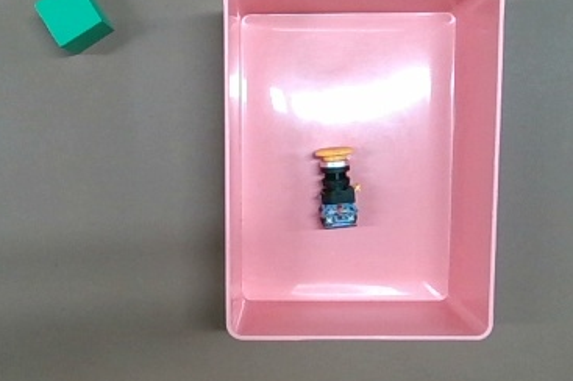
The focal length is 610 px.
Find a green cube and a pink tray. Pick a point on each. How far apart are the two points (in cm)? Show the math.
Green cube: at (77, 24), depth ≈ 57.3 cm
Pink tray: at (383, 67), depth ≈ 61.6 cm
Difference across the image ≈ 30.2 cm
Depth difference = 61.6 - 57.3 = 4.3 cm
Total distance = sqrt(difference across the image^2 + depth difference^2) = sqrt(30.2^2 + 4.3^2) = 30.5 cm
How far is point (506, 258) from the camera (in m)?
0.632
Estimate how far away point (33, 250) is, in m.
0.650
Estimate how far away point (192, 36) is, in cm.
61.9
